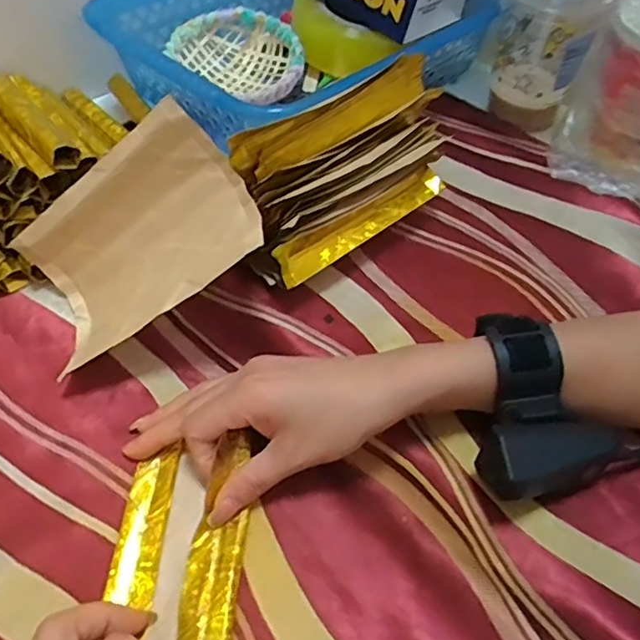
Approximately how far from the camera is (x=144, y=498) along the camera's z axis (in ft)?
1.096

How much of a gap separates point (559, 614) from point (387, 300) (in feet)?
0.673

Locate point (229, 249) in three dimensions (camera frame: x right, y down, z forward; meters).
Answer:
(-0.051, -0.040, 0.337)

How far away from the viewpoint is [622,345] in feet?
1.058

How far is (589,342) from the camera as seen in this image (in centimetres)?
32.8

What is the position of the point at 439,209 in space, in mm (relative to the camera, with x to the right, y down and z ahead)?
(94, -87, 458)

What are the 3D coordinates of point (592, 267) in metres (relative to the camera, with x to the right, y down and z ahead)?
(0.198, -0.038, 0.421)

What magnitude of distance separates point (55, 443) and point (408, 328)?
0.223 meters

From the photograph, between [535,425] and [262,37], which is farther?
[262,37]

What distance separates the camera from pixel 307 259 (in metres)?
0.387

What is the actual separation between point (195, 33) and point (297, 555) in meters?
0.450

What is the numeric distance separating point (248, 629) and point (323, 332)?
0.171m

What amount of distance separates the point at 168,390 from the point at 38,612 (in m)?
0.128

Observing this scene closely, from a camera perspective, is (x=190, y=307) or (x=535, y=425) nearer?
(x=535, y=425)

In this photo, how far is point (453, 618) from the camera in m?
0.303

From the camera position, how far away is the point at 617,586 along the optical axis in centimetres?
29.5

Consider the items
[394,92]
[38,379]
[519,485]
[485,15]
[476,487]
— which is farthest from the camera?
[485,15]

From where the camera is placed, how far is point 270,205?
0.365m

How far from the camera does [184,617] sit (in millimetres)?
294

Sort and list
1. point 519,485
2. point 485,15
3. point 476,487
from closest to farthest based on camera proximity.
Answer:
point 519,485 → point 476,487 → point 485,15

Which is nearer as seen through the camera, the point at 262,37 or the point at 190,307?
the point at 190,307

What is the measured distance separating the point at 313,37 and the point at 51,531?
46.0 centimetres

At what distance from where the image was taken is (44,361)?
1.266 feet
